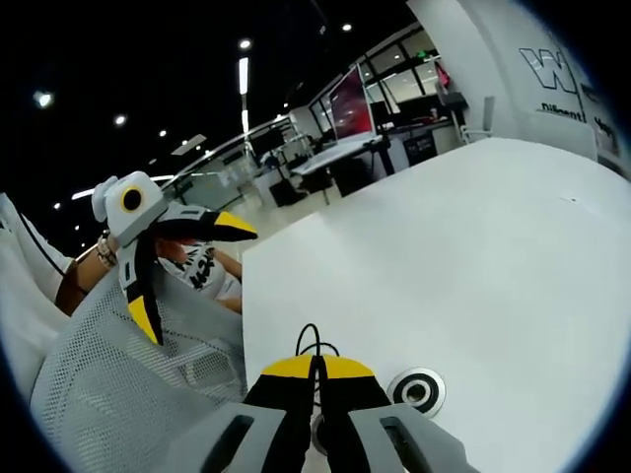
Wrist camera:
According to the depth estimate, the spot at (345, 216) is 423 mm from the camera.
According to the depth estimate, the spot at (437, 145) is 1602 mm from the camera.
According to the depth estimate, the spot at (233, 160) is 4159 mm from the camera.
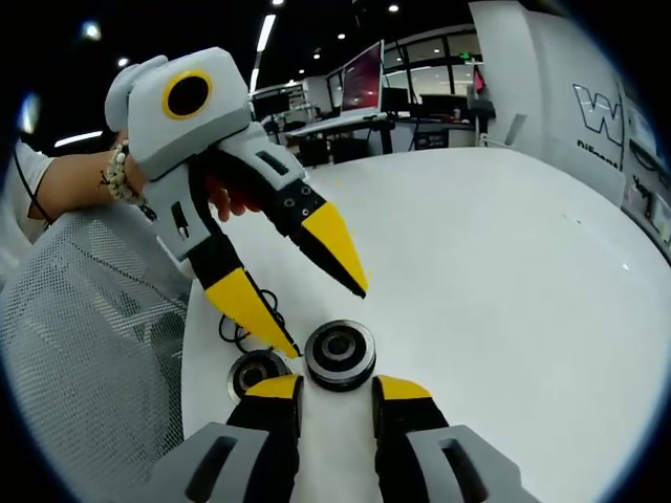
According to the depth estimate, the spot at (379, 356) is 135 mm from the camera.
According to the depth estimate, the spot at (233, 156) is 110 mm from the camera.
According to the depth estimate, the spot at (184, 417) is 105 mm from the camera.
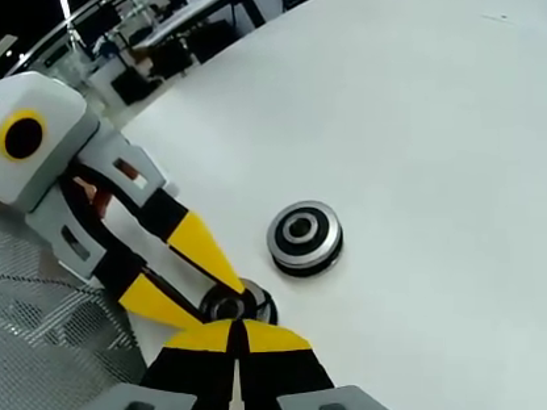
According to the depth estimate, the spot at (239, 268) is 175 mm from the camera.
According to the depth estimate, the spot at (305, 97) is 269 mm from the camera.
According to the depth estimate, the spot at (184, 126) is 335 mm from the camera.
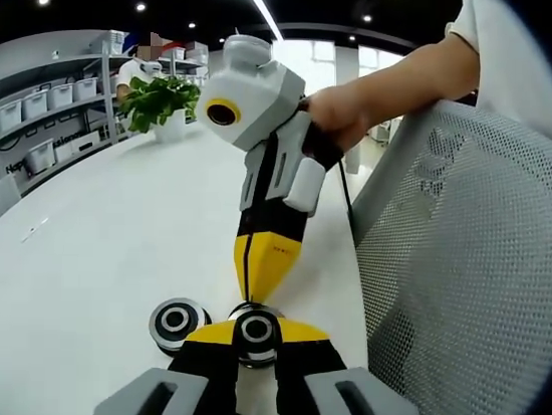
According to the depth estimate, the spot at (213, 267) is 186 mm from the camera.
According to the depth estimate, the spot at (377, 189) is 248 mm from the camera.
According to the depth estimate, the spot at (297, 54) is 4399 mm from the camera.
